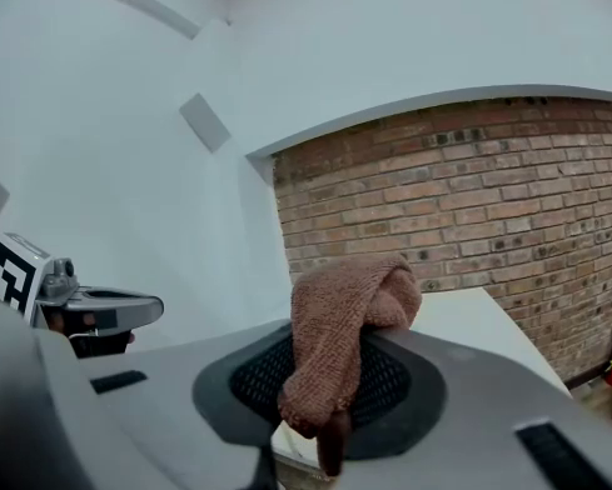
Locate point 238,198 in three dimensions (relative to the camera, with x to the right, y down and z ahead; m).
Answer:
(-0.270, -0.183, 0.726)

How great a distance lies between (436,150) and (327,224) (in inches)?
20.60

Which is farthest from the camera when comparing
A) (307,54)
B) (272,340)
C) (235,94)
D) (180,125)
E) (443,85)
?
(235,94)

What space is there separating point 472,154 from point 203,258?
1.101 meters

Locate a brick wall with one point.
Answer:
[520, 203]

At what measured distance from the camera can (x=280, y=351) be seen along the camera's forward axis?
0.275 ft

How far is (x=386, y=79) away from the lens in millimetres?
468

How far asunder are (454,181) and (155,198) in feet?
3.515

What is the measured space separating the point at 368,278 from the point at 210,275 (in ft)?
2.519

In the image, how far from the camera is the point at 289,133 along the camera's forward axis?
65.6 cm

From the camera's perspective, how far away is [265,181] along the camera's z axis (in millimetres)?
867

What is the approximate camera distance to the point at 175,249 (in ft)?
2.050

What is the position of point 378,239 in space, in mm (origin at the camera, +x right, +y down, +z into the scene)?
(281, -20, 707)

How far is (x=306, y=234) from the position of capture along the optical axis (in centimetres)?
84.9

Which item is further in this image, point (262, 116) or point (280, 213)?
point (280, 213)

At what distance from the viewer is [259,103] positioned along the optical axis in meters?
0.692

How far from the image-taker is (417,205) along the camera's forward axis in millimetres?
625

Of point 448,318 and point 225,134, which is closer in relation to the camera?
point 448,318
